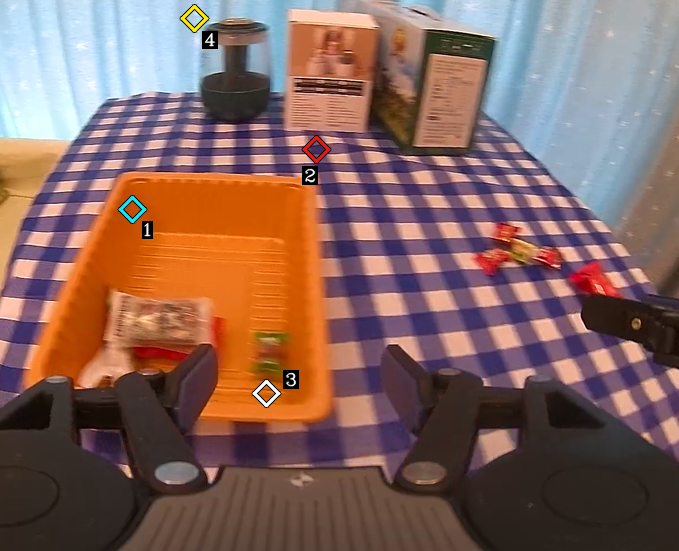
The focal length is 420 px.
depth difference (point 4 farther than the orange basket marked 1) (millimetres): 367
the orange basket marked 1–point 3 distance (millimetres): 241
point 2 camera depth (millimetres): 606
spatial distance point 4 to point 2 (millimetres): 502
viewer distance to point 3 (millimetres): 327
